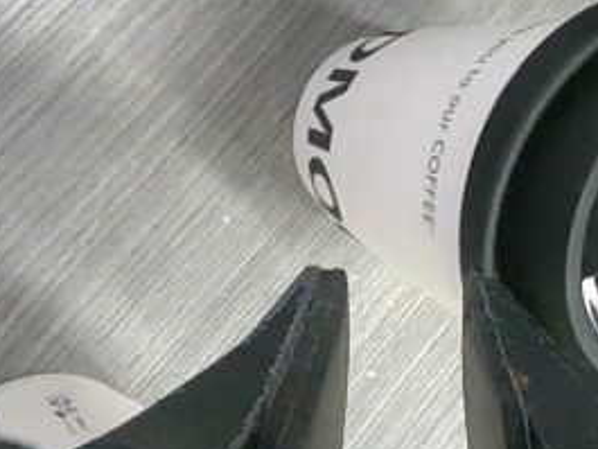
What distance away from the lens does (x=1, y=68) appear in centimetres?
22.7

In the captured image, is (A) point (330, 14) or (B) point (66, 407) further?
(A) point (330, 14)

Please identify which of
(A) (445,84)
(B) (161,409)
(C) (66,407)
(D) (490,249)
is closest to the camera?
(B) (161,409)

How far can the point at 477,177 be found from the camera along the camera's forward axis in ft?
0.54

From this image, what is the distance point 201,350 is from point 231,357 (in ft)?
0.55

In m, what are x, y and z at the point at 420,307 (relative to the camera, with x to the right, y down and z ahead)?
(0.042, 0.028, 0.303)

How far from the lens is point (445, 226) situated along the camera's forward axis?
0.18 metres

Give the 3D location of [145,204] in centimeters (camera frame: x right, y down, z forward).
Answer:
(-4.1, -0.6, 25.2)

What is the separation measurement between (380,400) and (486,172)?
15.9 centimetres

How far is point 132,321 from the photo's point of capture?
25.9 cm

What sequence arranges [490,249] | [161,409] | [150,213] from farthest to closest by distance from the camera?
1. [150,213]
2. [490,249]
3. [161,409]

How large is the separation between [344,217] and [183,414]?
6.11 inches

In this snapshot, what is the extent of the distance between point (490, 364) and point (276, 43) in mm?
173

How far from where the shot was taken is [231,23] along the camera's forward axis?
0.818ft

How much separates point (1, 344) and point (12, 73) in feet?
0.23

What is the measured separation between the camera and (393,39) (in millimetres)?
241

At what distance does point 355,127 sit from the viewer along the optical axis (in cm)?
22.3

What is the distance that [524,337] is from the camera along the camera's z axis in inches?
4.23

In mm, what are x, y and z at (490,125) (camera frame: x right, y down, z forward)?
(36, -19, 162)

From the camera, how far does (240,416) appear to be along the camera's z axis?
0.09 m

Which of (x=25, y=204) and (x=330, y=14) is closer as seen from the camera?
(x=25, y=204)

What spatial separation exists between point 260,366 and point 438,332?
0.22 metres

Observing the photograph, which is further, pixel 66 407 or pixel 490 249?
pixel 66 407
